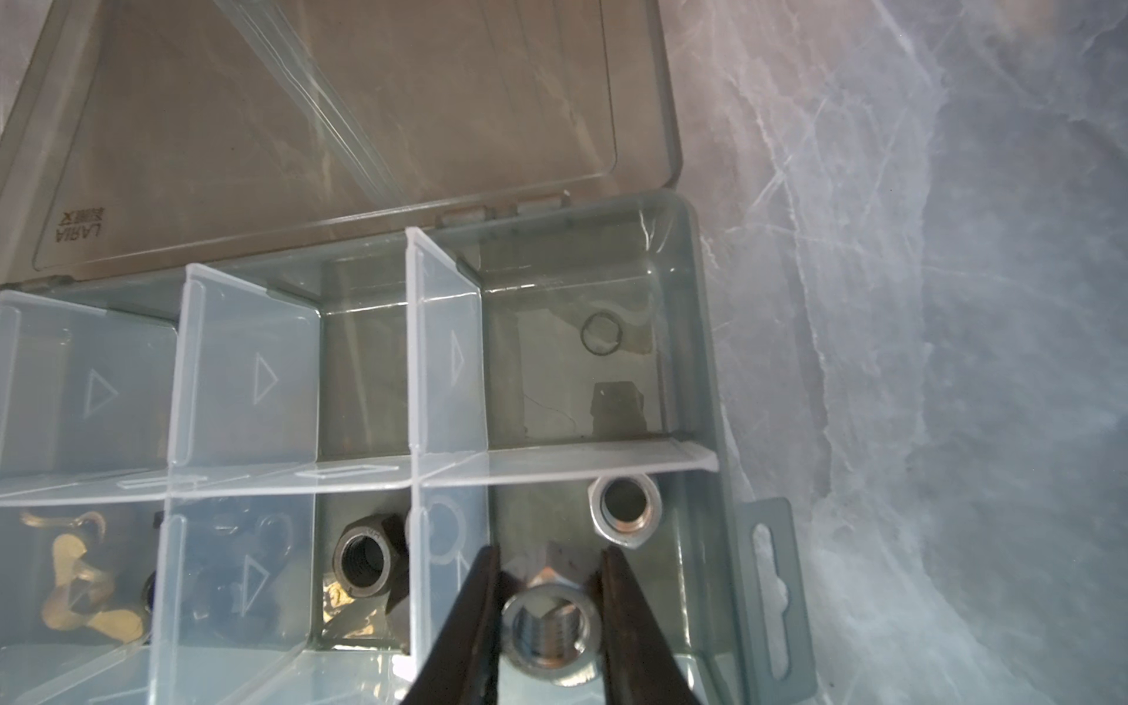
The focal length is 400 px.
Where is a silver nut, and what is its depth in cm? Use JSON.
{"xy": [624, 500], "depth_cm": 14.1}
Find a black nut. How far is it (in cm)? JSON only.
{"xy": [370, 554], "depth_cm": 14.8}
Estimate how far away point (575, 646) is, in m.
0.089
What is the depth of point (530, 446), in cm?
14.9
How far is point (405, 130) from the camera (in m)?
0.180
